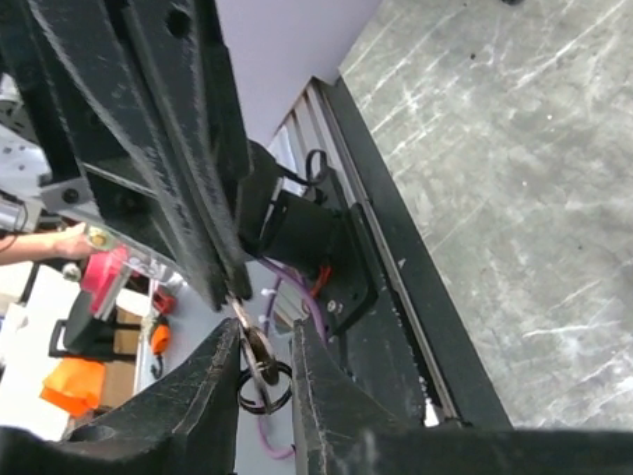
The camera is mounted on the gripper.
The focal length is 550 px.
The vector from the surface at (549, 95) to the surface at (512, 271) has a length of 12 cm.
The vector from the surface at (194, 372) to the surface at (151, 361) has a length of 82 cm.
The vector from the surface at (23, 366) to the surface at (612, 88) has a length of 268 cm.
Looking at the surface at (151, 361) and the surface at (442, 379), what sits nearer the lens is the surface at (442, 379).
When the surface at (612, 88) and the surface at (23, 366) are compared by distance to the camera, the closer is the surface at (612, 88).
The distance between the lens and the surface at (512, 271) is 33 cm.
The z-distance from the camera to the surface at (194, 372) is 10 cm.
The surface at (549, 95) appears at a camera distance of 36 cm.
